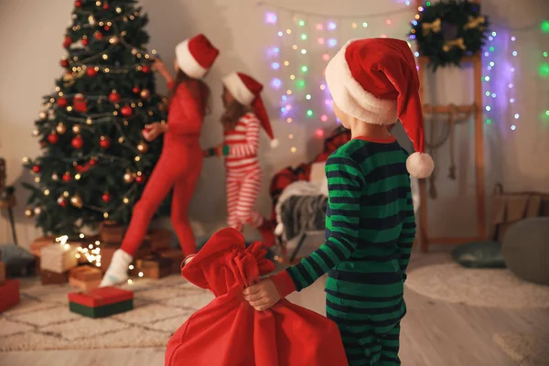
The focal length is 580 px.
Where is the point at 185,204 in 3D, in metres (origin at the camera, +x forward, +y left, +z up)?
(3.73, 0.57, -0.14)

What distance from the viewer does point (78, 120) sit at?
11.6 ft

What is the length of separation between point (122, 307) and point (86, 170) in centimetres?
98

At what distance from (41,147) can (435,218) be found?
2877 millimetres

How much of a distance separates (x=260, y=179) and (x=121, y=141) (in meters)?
0.93

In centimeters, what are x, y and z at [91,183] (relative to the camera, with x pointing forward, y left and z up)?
(354, 111, 0)

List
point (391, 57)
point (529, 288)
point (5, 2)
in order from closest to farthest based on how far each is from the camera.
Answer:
point (391, 57) < point (529, 288) < point (5, 2)

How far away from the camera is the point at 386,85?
1.38 m

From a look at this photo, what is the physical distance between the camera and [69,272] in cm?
360

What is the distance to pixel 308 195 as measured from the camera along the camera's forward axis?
11.9 feet

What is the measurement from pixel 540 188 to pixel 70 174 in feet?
11.3

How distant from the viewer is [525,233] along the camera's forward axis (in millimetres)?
3365

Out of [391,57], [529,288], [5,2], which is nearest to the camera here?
[391,57]

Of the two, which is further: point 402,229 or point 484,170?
point 484,170

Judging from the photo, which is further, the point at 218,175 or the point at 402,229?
the point at 218,175

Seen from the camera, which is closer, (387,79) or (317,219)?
(387,79)

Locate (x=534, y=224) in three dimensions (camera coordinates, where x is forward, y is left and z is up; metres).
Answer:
(3.41, -1.52, -0.24)

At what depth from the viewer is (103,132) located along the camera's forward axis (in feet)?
11.7

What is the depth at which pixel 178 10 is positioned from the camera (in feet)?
14.2

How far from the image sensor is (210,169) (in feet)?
14.6

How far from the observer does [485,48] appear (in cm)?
446

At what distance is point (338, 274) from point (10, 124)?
140 inches

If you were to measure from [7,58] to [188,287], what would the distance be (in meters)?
2.24
